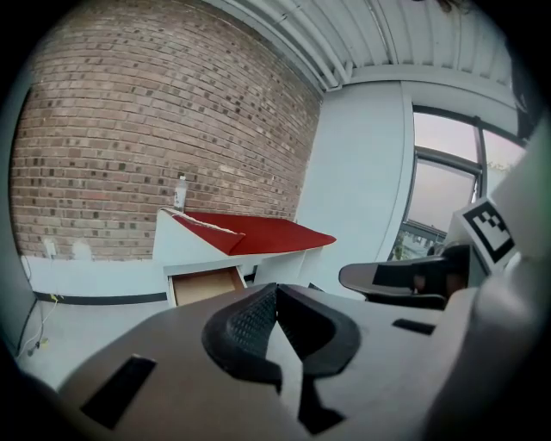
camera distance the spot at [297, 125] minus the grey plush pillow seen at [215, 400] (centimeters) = no grey plush pillow in this image
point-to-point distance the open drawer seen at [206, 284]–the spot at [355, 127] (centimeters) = 191
